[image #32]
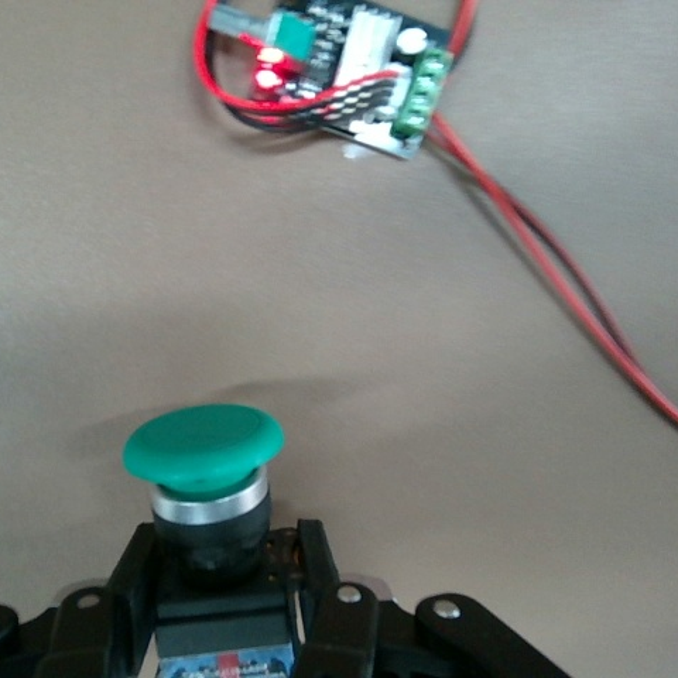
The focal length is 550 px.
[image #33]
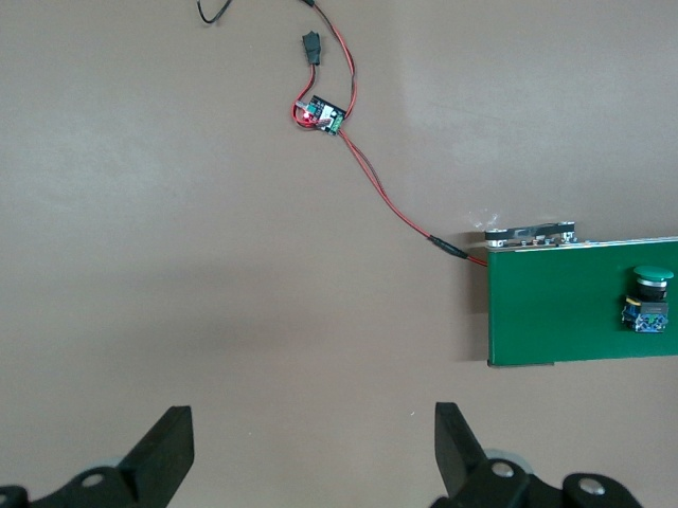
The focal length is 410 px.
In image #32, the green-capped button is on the left.
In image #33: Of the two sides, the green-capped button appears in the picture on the right.
